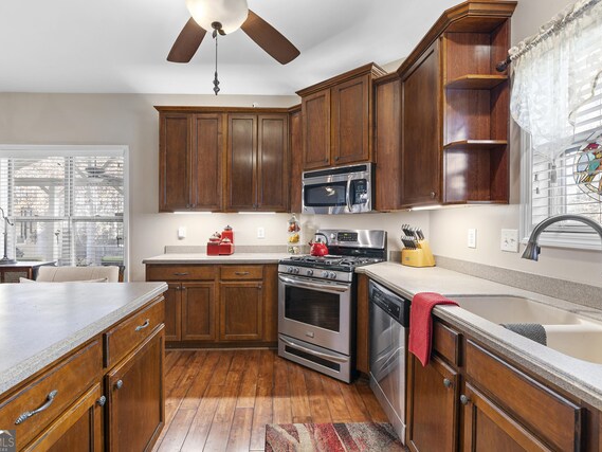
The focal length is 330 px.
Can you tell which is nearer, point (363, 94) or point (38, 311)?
point (38, 311)

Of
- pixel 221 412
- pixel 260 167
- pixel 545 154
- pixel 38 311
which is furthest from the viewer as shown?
pixel 260 167

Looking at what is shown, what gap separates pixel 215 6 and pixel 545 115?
157 centimetres

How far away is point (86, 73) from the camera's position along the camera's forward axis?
3150 millimetres

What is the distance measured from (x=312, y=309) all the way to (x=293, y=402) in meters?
0.74

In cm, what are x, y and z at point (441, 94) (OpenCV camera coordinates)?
(81, -76, 193)

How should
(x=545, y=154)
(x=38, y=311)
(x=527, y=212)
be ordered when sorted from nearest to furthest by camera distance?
(x=38, y=311) → (x=545, y=154) → (x=527, y=212)

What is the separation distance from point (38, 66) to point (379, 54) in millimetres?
3196

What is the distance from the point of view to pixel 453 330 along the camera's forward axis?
1299 millimetres

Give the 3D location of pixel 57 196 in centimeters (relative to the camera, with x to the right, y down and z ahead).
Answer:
(-282, -34, 365)

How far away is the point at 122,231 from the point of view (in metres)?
3.69

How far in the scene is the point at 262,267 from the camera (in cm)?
313

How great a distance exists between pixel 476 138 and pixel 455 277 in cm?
86

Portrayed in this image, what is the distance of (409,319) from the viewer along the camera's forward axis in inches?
67.3

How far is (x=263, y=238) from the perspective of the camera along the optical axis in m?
3.71

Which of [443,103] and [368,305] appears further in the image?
[368,305]

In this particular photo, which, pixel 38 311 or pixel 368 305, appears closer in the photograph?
pixel 38 311

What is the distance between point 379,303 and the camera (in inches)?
85.4

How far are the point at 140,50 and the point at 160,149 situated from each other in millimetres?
916

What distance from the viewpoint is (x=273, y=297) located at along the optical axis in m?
3.13

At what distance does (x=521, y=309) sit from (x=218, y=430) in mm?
1772

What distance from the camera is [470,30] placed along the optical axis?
1890 millimetres

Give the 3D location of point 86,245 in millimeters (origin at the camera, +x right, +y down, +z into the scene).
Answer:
(-2499, 222, 3682)
